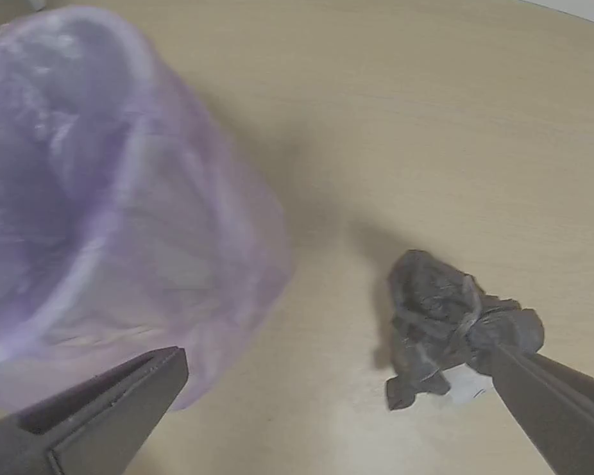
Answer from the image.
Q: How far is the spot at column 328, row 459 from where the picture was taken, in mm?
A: ~322 mm.
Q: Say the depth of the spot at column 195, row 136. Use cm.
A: ~16 cm.
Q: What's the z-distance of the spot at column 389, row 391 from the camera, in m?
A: ~0.28 m.
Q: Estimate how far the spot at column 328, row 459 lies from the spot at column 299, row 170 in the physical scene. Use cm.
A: ~32 cm.
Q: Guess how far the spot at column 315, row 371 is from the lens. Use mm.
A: ~342 mm.
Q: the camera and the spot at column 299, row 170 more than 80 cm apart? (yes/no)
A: No.
